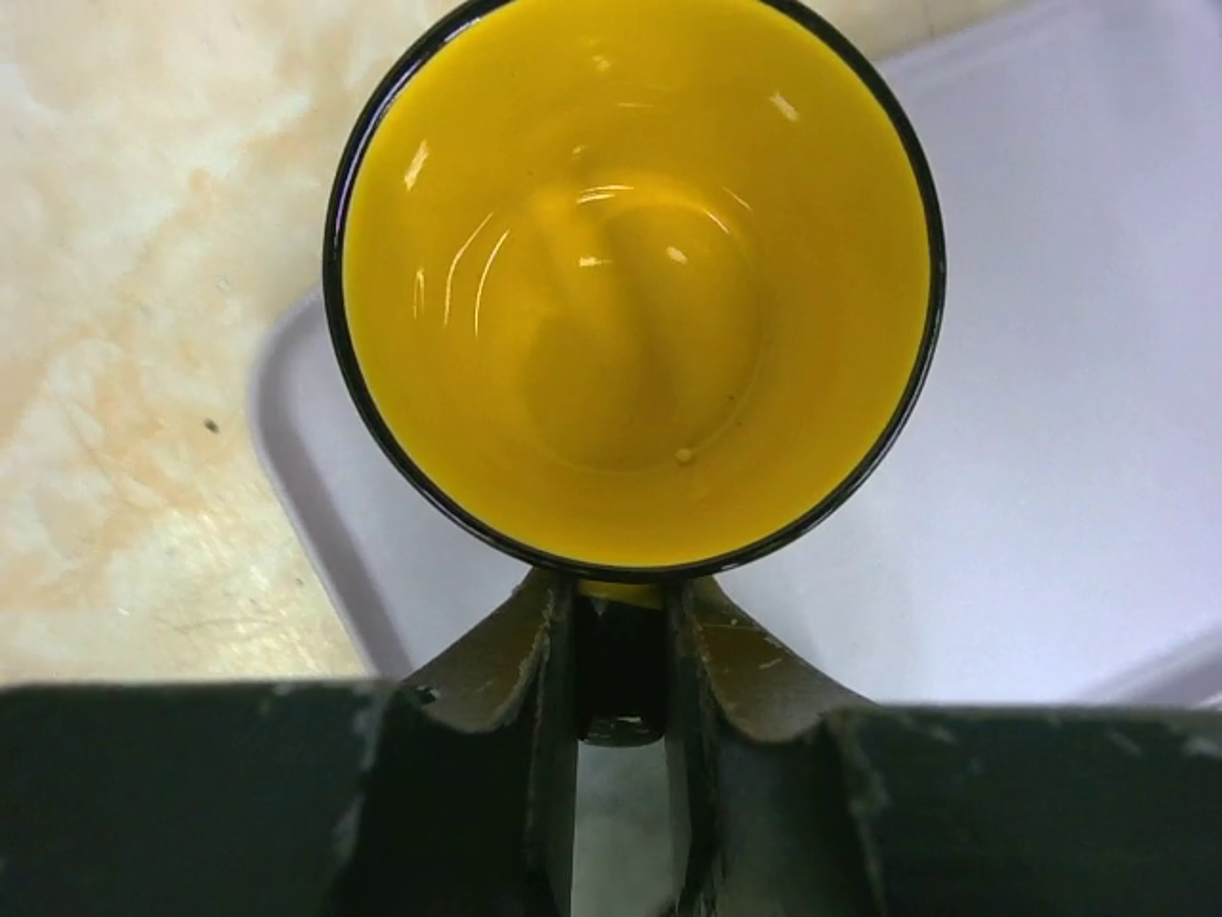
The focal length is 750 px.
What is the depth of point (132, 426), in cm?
19.3
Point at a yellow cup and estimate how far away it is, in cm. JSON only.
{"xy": [634, 266], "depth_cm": 14.4}
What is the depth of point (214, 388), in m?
0.195
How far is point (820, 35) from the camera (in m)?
0.102
